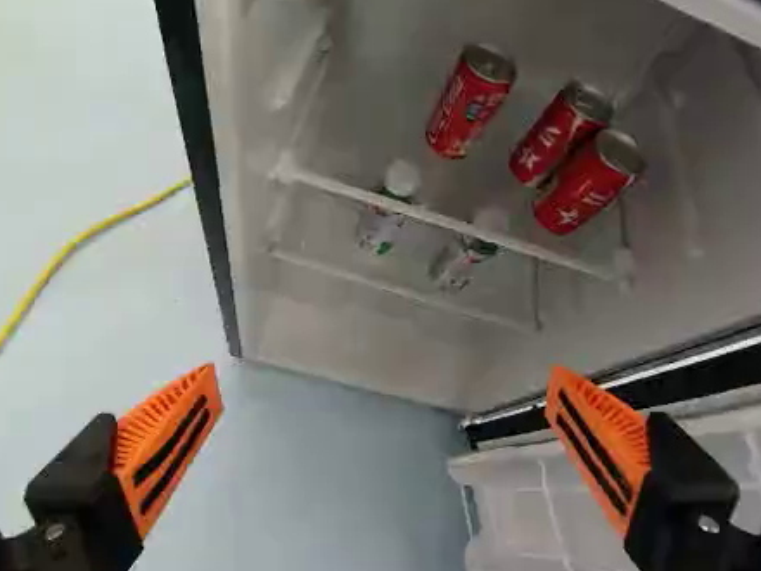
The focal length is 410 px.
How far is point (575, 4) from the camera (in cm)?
46.7
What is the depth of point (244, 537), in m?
0.579
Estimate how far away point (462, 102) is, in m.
0.397
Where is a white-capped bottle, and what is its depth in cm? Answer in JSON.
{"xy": [381, 230], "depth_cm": 54.3}
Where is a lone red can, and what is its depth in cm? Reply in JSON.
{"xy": [473, 101], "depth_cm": 39.2}
